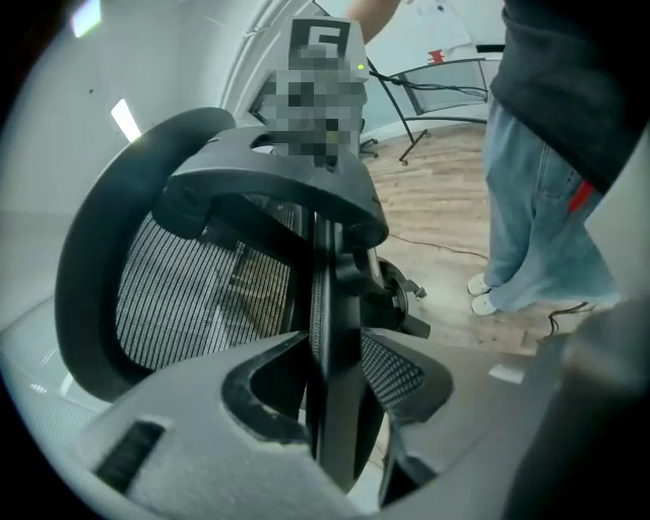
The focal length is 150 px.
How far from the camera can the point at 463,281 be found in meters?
0.736

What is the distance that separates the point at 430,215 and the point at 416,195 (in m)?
0.258

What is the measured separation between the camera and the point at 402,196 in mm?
1261

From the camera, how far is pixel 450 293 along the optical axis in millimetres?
767

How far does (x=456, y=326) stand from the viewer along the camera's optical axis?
673 mm

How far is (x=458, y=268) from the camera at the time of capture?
0.781 meters

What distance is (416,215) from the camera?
3.627ft

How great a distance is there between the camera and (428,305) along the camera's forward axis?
0.831 meters

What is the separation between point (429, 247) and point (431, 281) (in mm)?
249

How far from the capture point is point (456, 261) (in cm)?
80.1

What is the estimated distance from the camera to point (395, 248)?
113.1 centimetres

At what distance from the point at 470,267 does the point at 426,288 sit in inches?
12.27

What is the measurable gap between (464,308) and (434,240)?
1.620 feet

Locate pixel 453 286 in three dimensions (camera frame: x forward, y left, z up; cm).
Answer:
(76.7, -75.9, -17.3)

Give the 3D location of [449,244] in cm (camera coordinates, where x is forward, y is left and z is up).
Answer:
(86.8, -81.4, 9.4)

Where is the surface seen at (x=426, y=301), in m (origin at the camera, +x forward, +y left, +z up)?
(0.849, -0.617, -0.270)
